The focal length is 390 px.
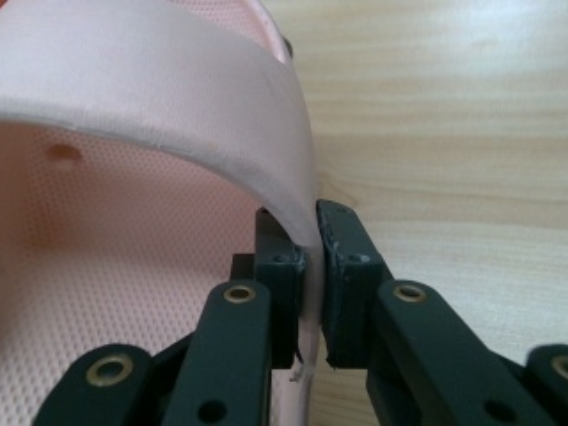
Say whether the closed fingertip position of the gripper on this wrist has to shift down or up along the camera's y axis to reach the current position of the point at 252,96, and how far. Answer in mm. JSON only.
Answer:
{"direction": "up", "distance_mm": 37}

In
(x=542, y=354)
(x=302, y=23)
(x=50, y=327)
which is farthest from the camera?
(x=302, y=23)

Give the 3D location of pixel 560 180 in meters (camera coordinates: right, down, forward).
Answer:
(0.131, -0.016, 0.186)

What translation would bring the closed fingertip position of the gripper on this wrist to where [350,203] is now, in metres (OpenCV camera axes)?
(0.031, -0.012, 0.100)

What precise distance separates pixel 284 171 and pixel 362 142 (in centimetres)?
14.7

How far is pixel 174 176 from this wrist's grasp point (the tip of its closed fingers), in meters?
0.099

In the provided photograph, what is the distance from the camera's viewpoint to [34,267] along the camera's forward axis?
16.7cm

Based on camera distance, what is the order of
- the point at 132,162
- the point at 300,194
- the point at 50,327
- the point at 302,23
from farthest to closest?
the point at 302,23
the point at 132,162
the point at 50,327
the point at 300,194

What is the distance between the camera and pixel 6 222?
160 millimetres

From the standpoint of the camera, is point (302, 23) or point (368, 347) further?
point (302, 23)

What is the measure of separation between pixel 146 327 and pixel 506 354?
5.97 inches

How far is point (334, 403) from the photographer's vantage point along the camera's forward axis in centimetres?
17.5

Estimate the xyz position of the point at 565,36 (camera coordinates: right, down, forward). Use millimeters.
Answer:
(153, -96, 214)

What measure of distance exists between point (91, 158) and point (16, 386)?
10.3 centimetres

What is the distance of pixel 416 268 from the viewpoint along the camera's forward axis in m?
0.189

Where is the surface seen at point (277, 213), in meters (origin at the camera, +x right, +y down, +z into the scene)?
(-0.001, 0.000, 0.087)

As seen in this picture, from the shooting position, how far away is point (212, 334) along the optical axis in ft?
0.204

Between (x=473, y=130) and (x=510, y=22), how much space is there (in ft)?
0.253

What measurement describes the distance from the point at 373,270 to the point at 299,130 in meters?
0.058

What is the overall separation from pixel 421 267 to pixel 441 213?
30 millimetres

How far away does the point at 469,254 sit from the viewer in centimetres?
18.4

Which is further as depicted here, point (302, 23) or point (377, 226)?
point (302, 23)

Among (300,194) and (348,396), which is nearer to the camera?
(300,194)

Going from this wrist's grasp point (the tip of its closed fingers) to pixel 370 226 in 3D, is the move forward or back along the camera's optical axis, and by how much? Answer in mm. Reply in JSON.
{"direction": "forward", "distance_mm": 92}

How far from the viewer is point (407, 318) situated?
67 mm

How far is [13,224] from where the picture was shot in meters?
0.164

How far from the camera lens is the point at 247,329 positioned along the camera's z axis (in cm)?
6.4
